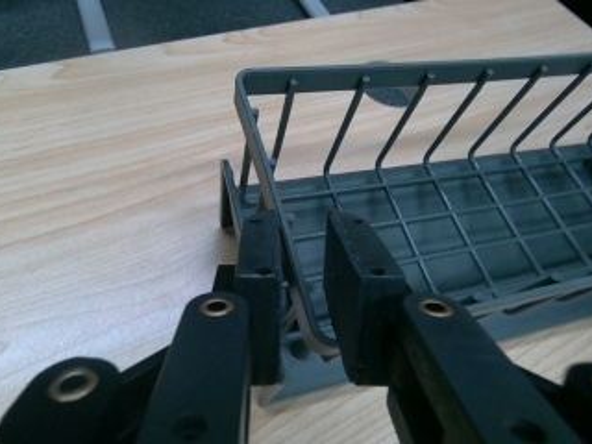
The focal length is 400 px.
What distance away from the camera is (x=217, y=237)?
21.3cm

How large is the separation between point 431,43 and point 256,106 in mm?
175

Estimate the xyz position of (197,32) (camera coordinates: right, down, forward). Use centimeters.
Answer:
(-31.8, -60.9, 126.3)

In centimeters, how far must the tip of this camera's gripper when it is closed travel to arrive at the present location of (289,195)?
10.7

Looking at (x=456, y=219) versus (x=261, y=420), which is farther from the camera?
(x=456, y=219)

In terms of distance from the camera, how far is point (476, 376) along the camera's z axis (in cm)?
5.7

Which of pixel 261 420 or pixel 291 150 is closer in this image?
pixel 261 420

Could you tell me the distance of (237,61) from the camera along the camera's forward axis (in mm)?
286

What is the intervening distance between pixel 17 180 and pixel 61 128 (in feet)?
0.136

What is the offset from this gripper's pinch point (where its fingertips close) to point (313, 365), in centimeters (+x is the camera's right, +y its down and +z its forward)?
(0.7, 5.6, 6.4)

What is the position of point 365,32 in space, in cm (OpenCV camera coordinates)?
(5.6, -15.6, 33.4)

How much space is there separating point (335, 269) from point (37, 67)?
0.257 m

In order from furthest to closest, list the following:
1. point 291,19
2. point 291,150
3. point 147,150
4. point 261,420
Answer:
point 291,19 → point 291,150 → point 147,150 → point 261,420

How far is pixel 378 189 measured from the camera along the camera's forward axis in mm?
234

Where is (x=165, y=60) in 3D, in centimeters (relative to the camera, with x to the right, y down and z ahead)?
(-9.1, -11.3, 27.2)

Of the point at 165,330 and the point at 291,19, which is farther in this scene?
the point at 291,19

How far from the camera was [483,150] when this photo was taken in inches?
11.45

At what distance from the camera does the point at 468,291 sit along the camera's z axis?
0.217 meters

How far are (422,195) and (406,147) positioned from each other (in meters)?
0.049

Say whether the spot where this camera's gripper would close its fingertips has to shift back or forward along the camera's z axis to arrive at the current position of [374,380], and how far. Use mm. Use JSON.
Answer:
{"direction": "back", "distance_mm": 32}

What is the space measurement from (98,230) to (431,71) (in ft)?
0.581

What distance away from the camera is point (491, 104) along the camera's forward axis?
318 mm

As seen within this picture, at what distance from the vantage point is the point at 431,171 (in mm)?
246

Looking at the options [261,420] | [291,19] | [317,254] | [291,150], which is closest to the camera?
[261,420]

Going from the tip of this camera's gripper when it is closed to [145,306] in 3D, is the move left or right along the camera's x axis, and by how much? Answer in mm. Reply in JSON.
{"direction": "left", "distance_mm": 72}

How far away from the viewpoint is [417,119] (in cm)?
29.2

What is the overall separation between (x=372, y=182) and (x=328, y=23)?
171mm
